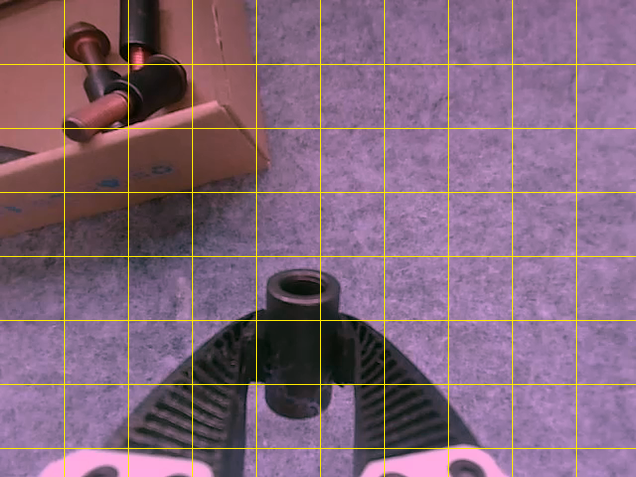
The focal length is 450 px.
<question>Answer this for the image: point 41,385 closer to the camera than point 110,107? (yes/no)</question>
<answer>No</answer>
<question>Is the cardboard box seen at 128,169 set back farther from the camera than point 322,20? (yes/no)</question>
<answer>No</answer>
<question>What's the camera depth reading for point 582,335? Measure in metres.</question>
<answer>About 0.159 m</answer>
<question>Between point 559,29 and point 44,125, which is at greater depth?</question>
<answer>Point 44,125</answer>
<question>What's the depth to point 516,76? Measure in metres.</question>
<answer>About 0.186 m</answer>
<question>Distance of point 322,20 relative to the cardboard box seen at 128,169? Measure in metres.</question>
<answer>About 0.112 m</answer>
